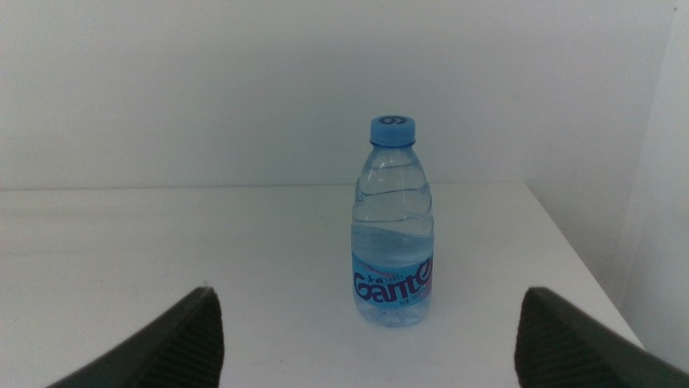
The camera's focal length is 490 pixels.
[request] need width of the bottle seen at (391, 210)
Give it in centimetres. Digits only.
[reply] 6.2
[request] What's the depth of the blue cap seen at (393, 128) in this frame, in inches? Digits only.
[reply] 13.2
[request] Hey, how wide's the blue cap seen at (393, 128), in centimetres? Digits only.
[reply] 3.1
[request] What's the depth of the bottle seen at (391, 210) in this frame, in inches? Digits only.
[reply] 13.9
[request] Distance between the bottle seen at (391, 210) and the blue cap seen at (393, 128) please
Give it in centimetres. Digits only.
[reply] 6.0
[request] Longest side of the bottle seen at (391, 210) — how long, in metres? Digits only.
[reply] 0.163
